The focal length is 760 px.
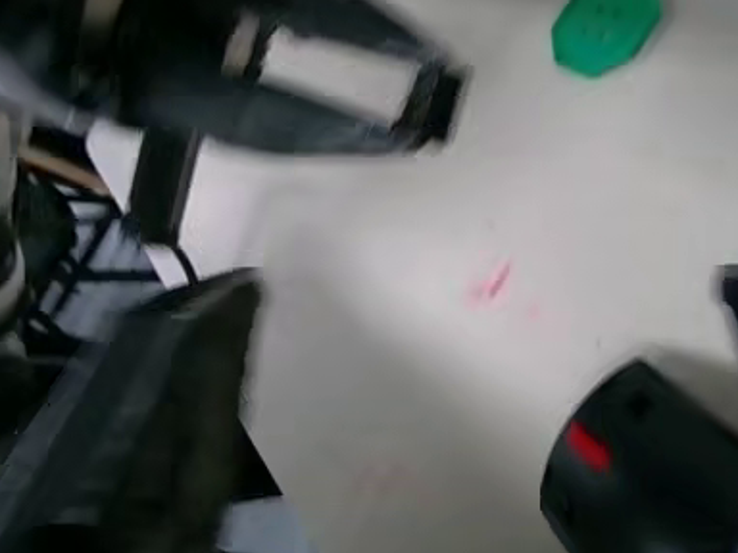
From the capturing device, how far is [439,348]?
294 millimetres

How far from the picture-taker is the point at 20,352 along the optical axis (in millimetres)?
364

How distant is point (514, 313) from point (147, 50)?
0.16m

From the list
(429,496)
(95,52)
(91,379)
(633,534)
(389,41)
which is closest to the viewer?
(91,379)

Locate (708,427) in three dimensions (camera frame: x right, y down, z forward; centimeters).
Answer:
(8.7, 3.9, 19.1)

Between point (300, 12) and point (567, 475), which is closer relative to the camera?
point (300, 12)

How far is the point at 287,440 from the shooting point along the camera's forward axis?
1.122 ft

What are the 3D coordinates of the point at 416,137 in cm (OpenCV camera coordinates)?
(0.8, -2.5, 13.4)

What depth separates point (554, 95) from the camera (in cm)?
29.2

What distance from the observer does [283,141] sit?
0.14 metres

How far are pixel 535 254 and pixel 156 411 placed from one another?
0.22 metres

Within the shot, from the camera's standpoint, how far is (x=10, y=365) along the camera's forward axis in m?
0.36

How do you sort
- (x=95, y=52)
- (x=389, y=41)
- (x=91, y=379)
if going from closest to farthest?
(x=91, y=379), (x=389, y=41), (x=95, y=52)

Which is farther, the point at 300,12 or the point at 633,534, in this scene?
the point at 633,534

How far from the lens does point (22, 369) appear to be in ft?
1.19

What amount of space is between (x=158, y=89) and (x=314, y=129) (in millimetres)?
42

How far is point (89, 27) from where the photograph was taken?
158mm

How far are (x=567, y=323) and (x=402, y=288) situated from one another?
85 millimetres

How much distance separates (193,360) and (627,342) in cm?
18.8

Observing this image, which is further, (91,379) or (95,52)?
(95,52)

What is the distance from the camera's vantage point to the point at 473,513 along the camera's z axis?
0.26 meters

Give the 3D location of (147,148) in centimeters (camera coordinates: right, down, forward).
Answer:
(-5.6, -3.2, 19.2)

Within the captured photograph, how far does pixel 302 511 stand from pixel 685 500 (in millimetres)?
179
